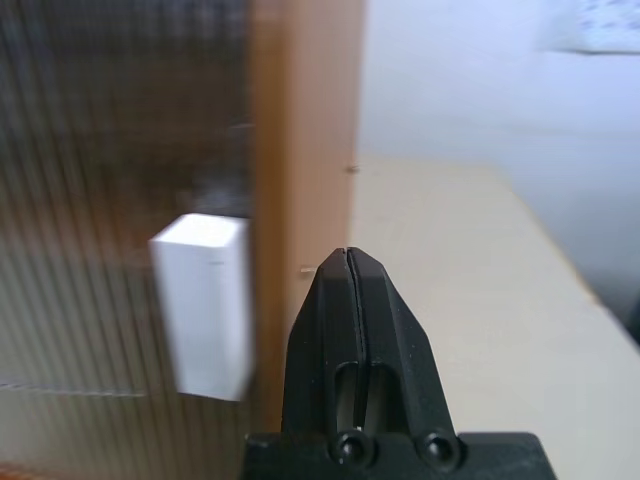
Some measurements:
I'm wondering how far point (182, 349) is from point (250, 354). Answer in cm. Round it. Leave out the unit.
2
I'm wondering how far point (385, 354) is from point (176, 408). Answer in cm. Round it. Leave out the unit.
10
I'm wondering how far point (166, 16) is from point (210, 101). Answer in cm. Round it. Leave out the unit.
2
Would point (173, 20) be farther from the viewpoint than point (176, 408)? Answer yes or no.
no
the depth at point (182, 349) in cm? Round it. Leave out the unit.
11
